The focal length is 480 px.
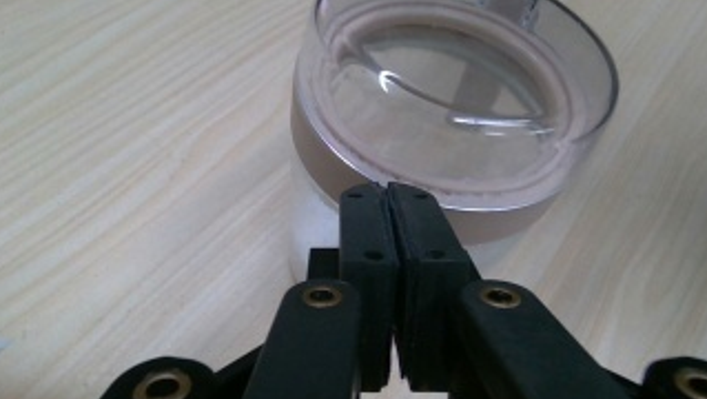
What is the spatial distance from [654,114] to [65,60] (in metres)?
0.324

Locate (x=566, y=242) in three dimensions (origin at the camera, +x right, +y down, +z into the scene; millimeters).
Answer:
(97, 20, 220)

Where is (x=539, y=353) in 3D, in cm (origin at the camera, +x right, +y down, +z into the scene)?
(2.3, 1.9, 5.9)

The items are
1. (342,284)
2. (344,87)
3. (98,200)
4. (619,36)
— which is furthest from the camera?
(619,36)

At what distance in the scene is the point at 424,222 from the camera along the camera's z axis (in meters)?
0.093

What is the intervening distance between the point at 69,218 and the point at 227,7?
15.7 cm

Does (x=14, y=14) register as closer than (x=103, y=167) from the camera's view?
No

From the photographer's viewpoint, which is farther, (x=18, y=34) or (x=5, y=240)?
(x=18, y=34)

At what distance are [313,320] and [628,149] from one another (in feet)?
0.823

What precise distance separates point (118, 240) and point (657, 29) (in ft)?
1.176

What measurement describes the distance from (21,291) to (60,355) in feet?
0.104

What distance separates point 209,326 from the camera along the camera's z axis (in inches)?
6.97

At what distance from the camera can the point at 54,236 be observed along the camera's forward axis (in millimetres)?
191

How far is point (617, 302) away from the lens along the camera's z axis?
20.5cm

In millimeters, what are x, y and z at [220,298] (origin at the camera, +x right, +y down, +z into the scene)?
(-51, 38, 184)

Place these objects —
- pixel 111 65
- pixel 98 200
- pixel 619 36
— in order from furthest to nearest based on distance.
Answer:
1. pixel 619 36
2. pixel 111 65
3. pixel 98 200

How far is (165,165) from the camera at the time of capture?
21.7cm

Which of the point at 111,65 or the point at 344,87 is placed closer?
the point at 344,87

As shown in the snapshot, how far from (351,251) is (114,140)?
179mm

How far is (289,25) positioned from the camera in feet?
0.936

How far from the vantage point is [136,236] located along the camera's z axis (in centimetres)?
19.5

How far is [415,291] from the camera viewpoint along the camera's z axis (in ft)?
0.263

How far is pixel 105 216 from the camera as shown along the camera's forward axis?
0.650 feet
